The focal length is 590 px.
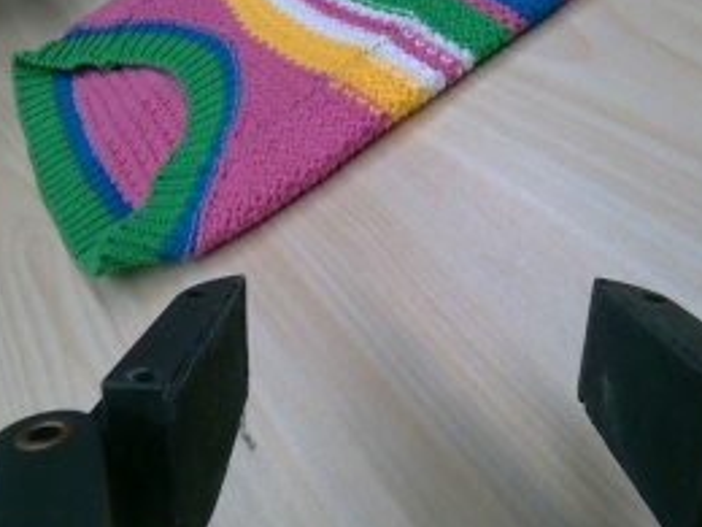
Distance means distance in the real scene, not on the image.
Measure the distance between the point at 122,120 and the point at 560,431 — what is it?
0.600ft

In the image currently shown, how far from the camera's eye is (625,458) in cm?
8.3

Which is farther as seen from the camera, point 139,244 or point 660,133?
point 139,244

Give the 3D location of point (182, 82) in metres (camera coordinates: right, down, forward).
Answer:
(-0.061, -0.066, 0.216)

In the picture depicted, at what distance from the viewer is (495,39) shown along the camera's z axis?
0.174 metres

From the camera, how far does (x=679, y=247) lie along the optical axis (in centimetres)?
12.9

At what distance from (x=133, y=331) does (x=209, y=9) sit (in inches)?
5.37

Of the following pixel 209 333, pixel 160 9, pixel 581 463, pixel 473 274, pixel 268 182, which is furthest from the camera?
pixel 160 9

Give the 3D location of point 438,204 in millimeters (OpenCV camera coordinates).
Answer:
(24, -16, 157)

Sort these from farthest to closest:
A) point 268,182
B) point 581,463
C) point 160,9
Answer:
point 160,9 → point 268,182 → point 581,463

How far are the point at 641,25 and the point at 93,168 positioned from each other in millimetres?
182

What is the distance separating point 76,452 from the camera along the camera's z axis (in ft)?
0.200

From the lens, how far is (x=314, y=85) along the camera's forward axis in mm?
186

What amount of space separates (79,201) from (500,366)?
15.0 centimetres

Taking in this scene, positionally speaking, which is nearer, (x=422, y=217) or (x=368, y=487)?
(x=368, y=487)

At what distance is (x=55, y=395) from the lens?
6.54 inches

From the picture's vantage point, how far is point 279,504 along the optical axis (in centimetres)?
12.9

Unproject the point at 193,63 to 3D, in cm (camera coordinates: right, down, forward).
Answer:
(-5.8, -7.4, 21.9)

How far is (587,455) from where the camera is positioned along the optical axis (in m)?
0.114

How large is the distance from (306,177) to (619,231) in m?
0.084

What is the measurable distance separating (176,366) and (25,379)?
5.10 inches

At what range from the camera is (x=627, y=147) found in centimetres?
14.7
